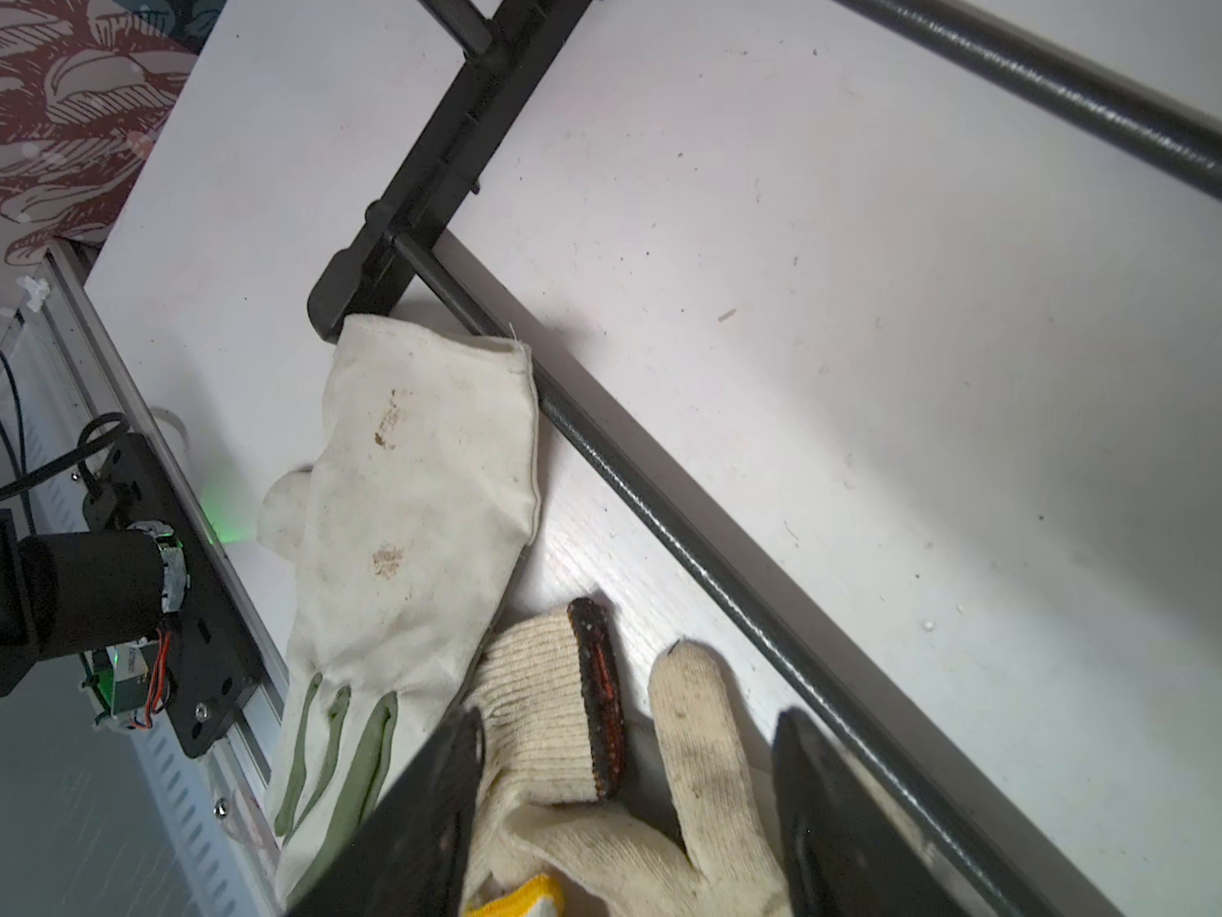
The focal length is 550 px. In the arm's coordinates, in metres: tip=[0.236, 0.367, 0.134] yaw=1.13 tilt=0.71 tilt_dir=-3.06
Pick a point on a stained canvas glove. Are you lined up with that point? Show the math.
Stained canvas glove: at (407, 523)
Going straight down, the gripper lands at: (744, 616)
Error right in the image: about -0.169 m
Error up in the image: about 0.025 m
Image right, in the arm's axes = (cos(yaw), sin(yaw)) = (cos(1.13), sin(1.13)) = (0.427, 0.904)
Image up, in the arm's axes = (-sin(yaw), cos(yaw)) = (-0.904, 0.427)
Move = error right * image right + error up * image up = -0.169 * (0.427, 0.904) + 0.025 * (-0.904, 0.427) = (-0.095, -0.142) m
Target = tip + move = (0.236, 0.367) + (-0.095, -0.142) = (0.141, 0.225) m
Distance to move = sqrt((-0.095)^2 + (-0.142)^2) = 0.171 m
Lined up (within 0.02 m)? 0.171 >= 0.02, so no
